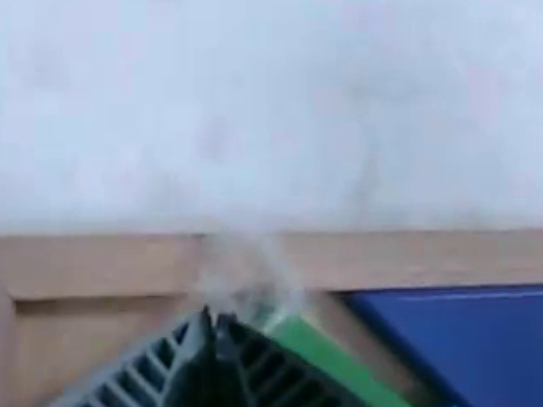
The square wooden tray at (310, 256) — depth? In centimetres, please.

Somewhere near 12.1 centimetres.

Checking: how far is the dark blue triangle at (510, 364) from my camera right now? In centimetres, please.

Its depth is about 12.7 centimetres.

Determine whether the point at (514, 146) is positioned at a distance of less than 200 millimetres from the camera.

Yep

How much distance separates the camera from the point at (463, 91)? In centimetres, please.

Estimated at 13.4 centimetres.

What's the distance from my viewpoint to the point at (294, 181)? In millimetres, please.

Maybe 127 millimetres.

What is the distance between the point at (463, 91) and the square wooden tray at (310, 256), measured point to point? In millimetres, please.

I'd say 40 millimetres.

